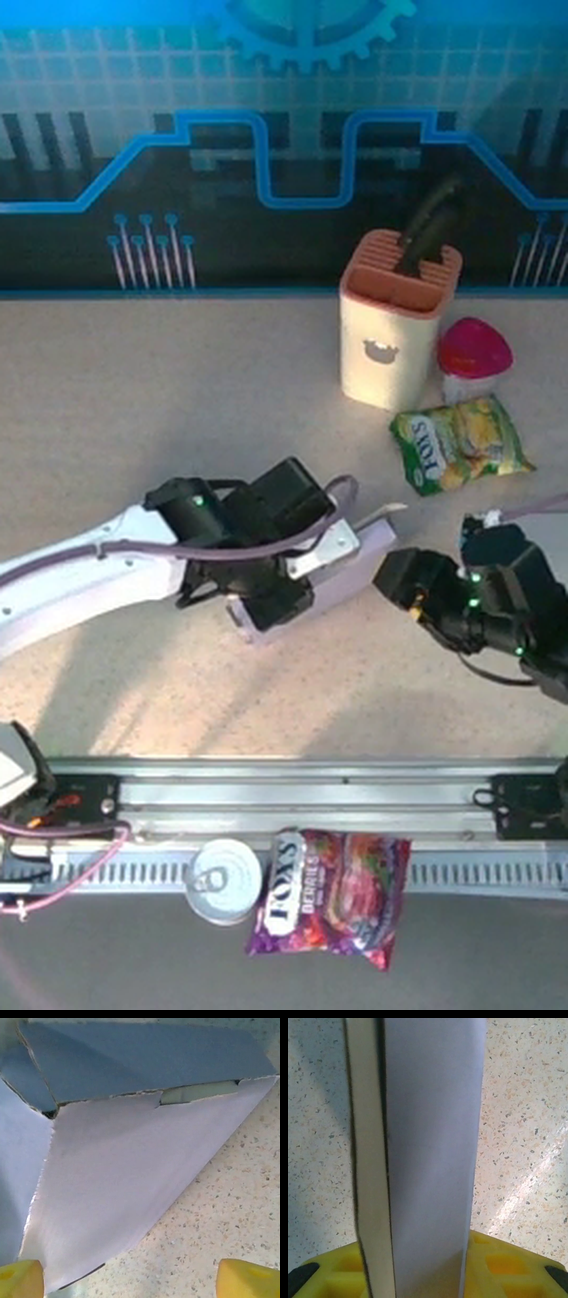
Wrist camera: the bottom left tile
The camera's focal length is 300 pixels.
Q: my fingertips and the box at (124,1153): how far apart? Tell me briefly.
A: Roughly 5 centimetres.
